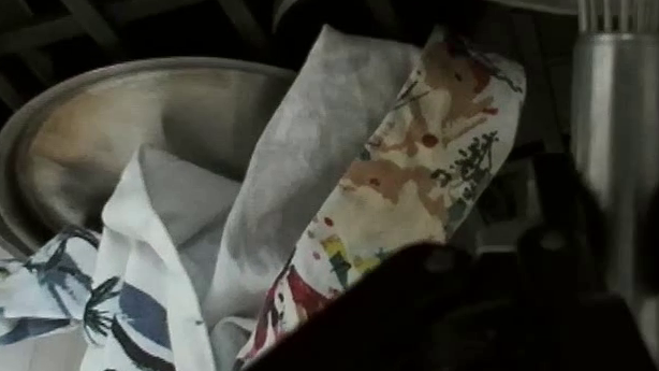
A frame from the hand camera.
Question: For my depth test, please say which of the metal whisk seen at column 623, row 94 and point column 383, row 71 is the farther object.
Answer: I'd go with point column 383, row 71.

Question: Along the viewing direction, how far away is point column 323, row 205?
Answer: It's about 30.8 cm away.

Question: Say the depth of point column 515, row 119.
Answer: Its depth is about 31.7 cm.

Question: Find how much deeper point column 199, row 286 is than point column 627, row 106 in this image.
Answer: It's 17.3 cm deeper.

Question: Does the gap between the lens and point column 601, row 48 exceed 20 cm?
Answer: no

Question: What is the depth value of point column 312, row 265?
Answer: About 30.3 cm.

